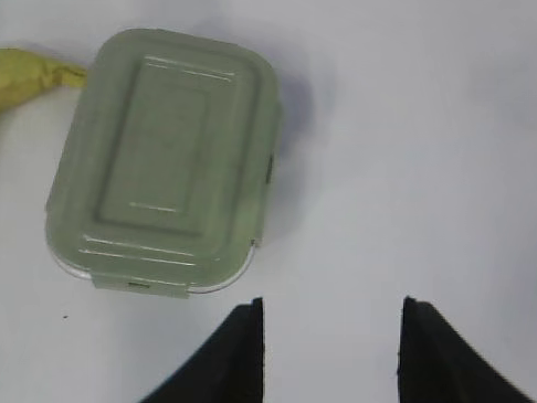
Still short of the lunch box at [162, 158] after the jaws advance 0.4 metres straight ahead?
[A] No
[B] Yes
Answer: A
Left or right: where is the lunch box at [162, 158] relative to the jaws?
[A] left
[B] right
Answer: A
